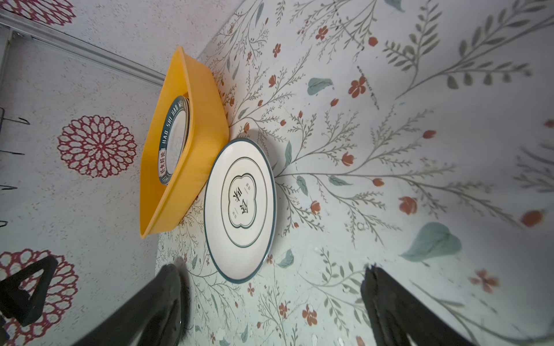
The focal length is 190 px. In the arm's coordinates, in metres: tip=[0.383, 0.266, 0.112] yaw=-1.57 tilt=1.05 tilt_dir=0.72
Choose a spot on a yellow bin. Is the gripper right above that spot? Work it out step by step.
Yellow bin: pixel (166, 202)
Spot straight below the gripper: (360, 255)
Offset right in the picture ≈ -0.317 m
Offset up in the picture ≈ 0.056 m
Picture right, in the arm's axes = (cos(yaw), sin(yaw)) = (cos(-1.57), sin(-1.57)) = (0.001, -1.000)
Picture up, in the arm's axes = (-sin(yaw), cos(yaw)) = (1.000, 0.001)
Move = offset right * picture right + offset up * picture up = -0.317 * (0.001, -1.000) + 0.056 * (1.000, 0.001) = (0.056, 0.317) m
New position = tip + move = (0.383, 0.266) + (0.056, 0.317) = (0.439, 0.583) m
Distance to move = sqrt(0.056^2 + 0.317^2) = 0.322 m
Lined up (within 0.02 m)? 0.322 >= 0.02, so no
